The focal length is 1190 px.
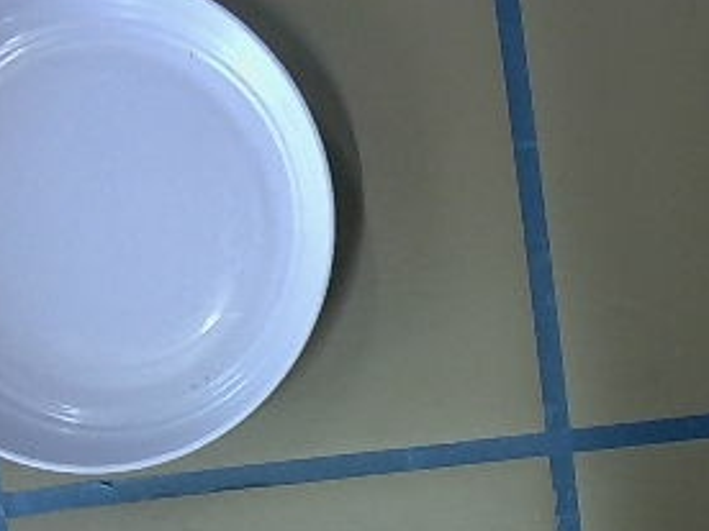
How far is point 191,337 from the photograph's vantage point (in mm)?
498

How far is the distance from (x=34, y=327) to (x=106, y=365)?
3.4 cm

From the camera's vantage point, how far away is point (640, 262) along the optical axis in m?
0.467

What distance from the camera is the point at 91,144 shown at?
0.506 meters

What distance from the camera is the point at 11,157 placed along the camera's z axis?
1.676ft

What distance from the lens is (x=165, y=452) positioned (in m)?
0.477

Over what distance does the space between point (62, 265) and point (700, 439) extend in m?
0.269

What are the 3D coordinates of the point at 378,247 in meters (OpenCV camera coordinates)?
(0.010, -0.007, 0.487)

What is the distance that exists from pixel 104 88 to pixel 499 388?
20.0 cm

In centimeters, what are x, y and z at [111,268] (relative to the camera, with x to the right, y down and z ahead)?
(-9.8, 0.2, 50.5)

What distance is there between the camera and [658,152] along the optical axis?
466mm

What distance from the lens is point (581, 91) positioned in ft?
1.547

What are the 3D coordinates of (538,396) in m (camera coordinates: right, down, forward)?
(0.074, 0.053, 0.475)

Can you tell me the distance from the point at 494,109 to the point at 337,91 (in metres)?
0.064

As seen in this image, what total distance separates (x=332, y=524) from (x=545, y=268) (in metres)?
0.138

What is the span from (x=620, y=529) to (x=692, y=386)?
6.6 centimetres

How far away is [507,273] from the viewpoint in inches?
18.78

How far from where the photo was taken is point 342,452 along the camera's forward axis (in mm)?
490
